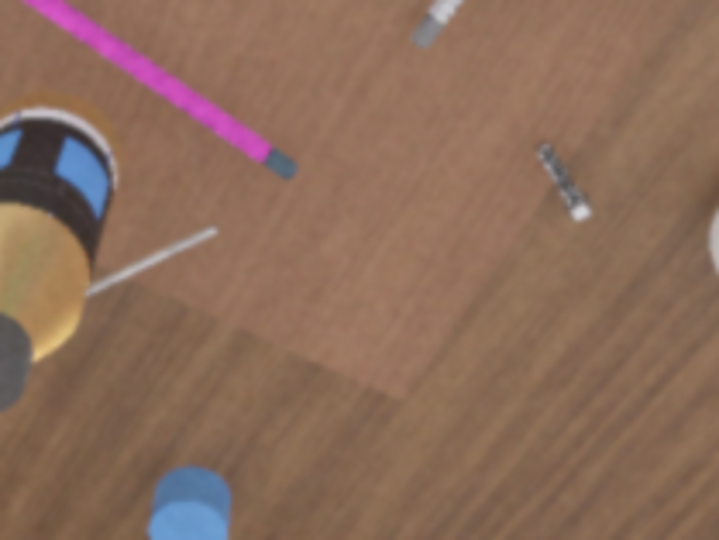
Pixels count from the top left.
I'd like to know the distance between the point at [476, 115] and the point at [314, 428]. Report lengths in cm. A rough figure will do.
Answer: 15
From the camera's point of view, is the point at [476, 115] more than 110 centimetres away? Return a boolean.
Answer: False
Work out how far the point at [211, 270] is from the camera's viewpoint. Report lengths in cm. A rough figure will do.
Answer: 60
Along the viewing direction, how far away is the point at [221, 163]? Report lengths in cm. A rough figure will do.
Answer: 57
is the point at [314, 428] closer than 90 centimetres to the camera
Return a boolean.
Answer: True
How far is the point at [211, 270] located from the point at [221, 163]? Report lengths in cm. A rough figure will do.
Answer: 5
